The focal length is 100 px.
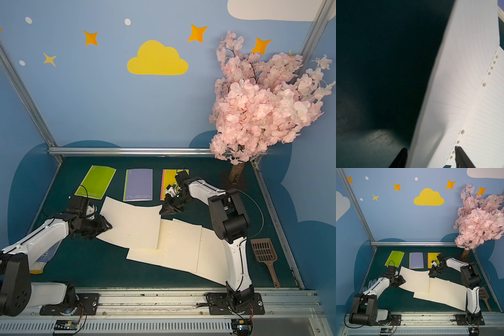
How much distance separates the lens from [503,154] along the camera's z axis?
214 millimetres

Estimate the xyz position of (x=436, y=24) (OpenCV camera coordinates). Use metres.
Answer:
(0.019, -0.062, 0.112)

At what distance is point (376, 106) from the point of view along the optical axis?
10.8 centimetres

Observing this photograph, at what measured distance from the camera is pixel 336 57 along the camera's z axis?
0.297 feet

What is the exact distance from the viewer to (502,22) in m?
0.14

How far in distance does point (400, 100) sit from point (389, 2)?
3.45 inches

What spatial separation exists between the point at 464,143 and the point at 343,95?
0.590ft

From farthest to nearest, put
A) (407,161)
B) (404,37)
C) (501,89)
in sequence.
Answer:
(501,89), (404,37), (407,161)

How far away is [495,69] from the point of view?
0.503ft

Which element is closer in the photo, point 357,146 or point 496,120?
point 357,146

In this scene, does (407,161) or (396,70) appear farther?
(396,70)

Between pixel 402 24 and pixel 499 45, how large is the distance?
153 millimetres

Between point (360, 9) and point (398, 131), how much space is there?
117 mm

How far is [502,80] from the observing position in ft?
0.54

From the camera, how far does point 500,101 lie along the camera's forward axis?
17.0 cm

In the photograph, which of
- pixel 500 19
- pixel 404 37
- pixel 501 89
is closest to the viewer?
pixel 404 37

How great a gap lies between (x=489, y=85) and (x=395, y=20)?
0.524 feet

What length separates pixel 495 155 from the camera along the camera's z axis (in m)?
0.20

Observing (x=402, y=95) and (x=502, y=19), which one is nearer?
(x=402, y=95)

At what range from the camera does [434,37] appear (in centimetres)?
11.4

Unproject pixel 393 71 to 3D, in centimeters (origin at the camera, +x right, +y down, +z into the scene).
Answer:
(-2.6, -1.1, 10.7)

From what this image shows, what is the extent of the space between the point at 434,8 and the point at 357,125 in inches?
5.40

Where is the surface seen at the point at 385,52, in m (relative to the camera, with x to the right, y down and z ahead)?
(-0.032, -0.028, 0.101)
